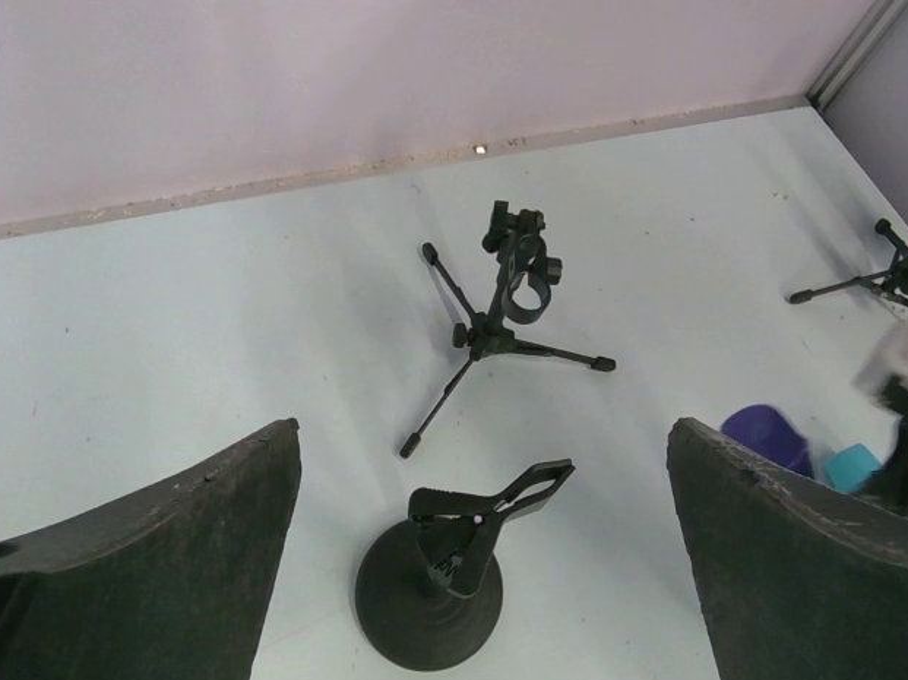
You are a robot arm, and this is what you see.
How far forward along the gripper's axis does the clip stand seen at [427, 607] sit relative to the gripper's fingertips? -> around 6.9 centimeters
Is the clip stand seen at [427, 607] leftward or rightward of the gripper? -> left
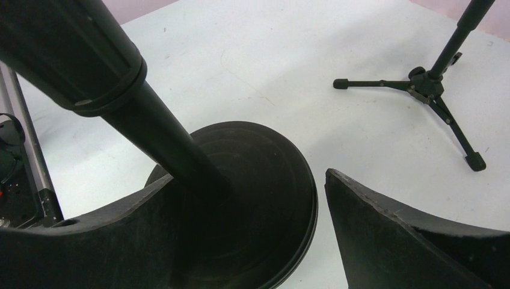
How far forward along the gripper's axis does the small black tripod stand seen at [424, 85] sit relative to the gripper's fingertips? -> around 20.1 centimeters
Is the small black tripod stand leftward or rightward of the gripper? -> right
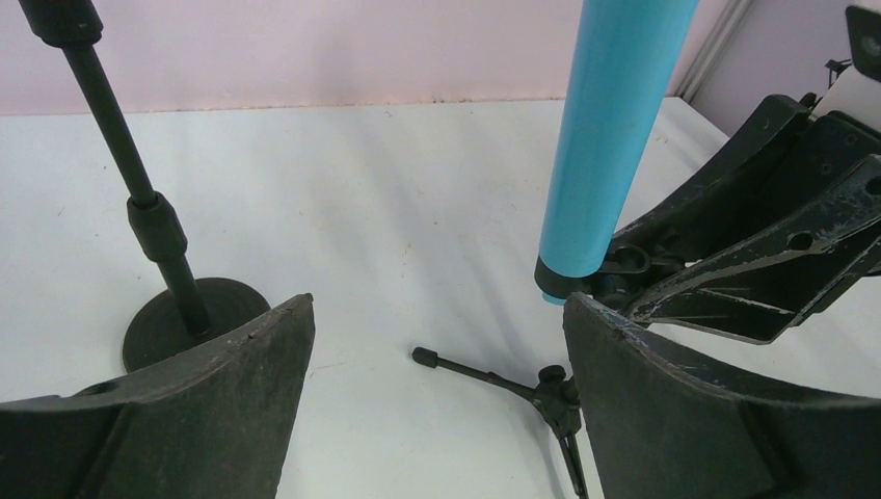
How far forward along the gripper's axis does the tripod seen at [552, 397] sit relative to the gripper's fingertips? -> around 5.0 centimeters
Is the tripod seen at [552, 397] leftward or rightward of the gripper? -> right
